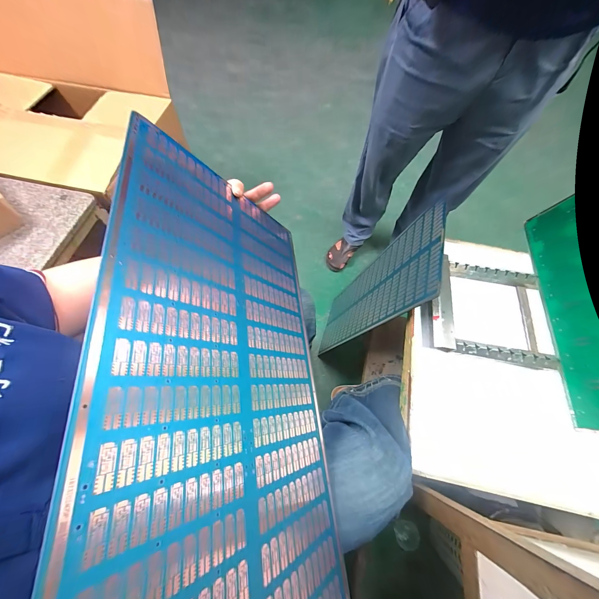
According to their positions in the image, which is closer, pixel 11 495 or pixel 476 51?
pixel 11 495

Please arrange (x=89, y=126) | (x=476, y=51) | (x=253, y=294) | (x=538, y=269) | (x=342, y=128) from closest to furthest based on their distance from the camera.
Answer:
(x=253, y=294), (x=476, y=51), (x=538, y=269), (x=89, y=126), (x=342, y=128)

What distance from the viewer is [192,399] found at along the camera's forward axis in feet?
0.64

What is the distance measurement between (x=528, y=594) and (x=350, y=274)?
93.3 centimetres

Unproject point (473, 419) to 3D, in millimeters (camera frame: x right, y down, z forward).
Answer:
(297, 205, 433)

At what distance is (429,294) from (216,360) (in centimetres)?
36.5

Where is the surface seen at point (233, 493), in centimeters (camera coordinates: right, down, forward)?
(-5.1, 15.0, 19.6)

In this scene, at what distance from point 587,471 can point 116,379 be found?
654 mm

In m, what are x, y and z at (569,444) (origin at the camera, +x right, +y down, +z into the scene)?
(0.447, 0.240, 0.420)

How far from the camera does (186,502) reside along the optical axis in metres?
0.17

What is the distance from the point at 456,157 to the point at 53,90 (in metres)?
1.22

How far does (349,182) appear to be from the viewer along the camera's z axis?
122.5cm

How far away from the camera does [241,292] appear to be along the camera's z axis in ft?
0.90

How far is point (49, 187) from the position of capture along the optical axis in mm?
586

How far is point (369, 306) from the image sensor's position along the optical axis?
0.66 metres

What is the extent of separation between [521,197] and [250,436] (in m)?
1.76

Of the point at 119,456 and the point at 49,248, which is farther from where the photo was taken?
the point at 49,248

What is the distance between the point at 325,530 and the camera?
263 millimetres

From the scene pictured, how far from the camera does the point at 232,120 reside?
1377mm

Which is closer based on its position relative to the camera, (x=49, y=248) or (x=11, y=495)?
(x=11, y=495)

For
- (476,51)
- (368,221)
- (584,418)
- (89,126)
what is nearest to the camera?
(584,418)

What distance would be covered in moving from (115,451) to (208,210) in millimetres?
229

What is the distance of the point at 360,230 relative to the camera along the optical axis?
1.03 meters
